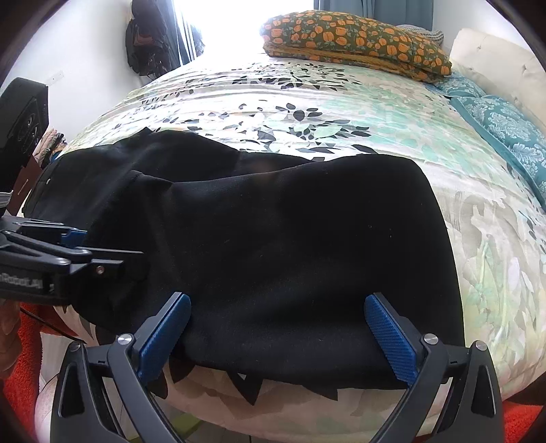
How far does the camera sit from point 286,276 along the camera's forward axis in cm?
12.2

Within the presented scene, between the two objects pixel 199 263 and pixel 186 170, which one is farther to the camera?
pixel 186 170

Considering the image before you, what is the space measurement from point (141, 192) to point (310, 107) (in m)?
0.326

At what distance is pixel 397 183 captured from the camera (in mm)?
116

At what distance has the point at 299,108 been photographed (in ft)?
1.075

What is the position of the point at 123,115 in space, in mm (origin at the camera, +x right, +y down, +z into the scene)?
(-482, -376, 452)

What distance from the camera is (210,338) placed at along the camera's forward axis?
106 millimetres

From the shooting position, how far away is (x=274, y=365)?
0.095 metres

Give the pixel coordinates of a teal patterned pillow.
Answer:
[504,125]

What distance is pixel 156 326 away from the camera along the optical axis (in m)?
0.074

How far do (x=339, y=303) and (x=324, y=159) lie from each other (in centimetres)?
16.2

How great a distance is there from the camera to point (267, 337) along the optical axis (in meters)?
0.105

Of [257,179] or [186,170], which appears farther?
[186,170]

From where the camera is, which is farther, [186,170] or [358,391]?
[186,170]

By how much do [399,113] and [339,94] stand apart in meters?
0.150

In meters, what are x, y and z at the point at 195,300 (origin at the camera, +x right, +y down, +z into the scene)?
(-0.051, 0.041, 0.121)

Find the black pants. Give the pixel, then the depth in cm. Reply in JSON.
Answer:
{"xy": [273, 238], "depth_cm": 13.5}

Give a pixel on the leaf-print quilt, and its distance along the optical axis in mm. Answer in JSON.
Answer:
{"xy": [307, 102], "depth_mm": 357}

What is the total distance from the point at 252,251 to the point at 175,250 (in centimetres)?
5.9

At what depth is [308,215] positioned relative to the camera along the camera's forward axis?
0.135 m
